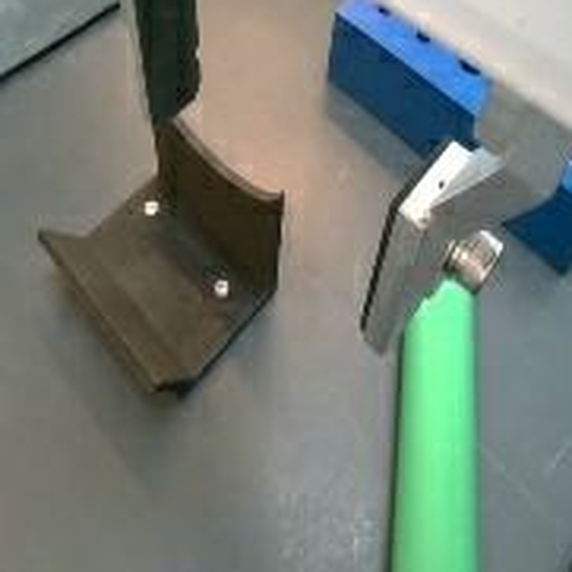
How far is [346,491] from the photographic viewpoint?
290 millimetres

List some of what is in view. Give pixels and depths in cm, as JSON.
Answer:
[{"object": "peg", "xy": [434, 472], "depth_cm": 26.8}, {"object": "fixture", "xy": [165, 273], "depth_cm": 33.7}]

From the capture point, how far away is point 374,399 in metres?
0.316

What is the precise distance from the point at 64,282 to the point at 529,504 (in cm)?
31.4

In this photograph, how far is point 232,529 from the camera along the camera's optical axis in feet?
0.901

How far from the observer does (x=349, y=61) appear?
0.424 metres

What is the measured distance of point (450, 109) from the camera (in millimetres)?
376

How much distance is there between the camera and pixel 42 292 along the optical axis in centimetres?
33.1

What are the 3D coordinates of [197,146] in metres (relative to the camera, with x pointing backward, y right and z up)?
(-0.321, -0.058, 0.069)

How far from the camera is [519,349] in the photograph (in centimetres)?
34.2

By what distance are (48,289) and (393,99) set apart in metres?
0.288

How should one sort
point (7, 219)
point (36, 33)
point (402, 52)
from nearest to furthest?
point (7, 219) → point (402, 52) → point (36, 33)

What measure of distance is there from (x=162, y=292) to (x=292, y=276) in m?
0.091

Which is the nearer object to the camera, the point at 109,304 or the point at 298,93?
the point at 109,304

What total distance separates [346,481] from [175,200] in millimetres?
194

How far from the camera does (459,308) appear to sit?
31.9 centimetres

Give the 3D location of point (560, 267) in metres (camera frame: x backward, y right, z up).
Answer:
(-0.369, 0.196, 0.010)

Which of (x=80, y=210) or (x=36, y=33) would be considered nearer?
(x=80, y=210)
